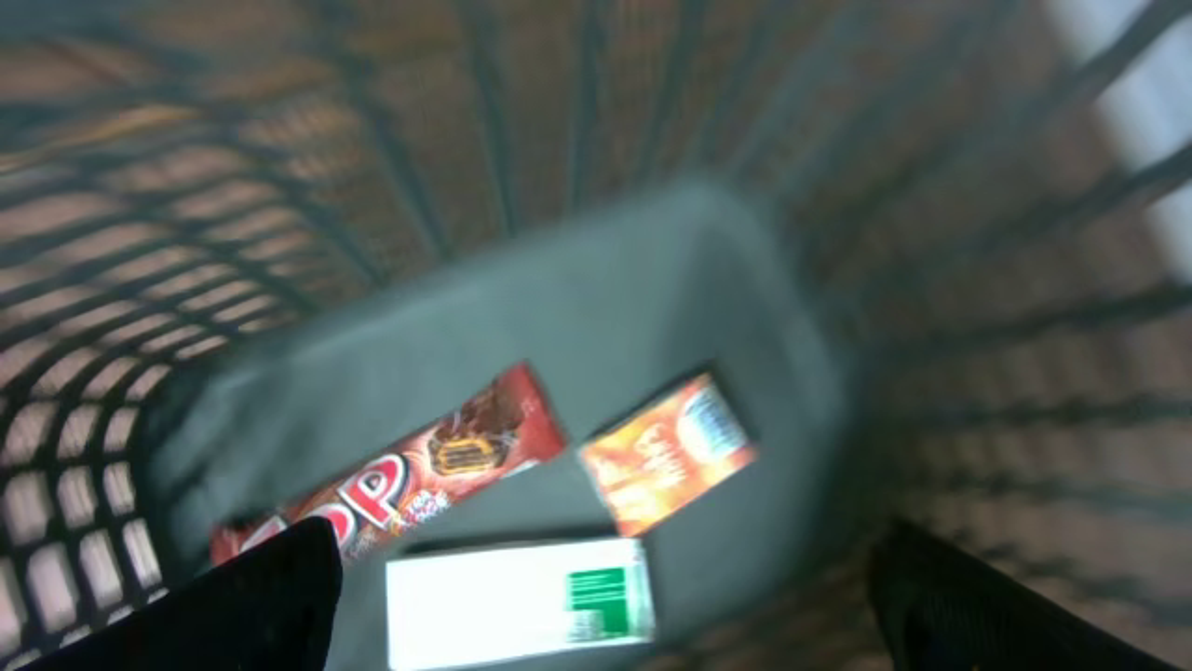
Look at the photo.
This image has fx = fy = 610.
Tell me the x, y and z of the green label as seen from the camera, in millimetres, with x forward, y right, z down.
300, -1, 130
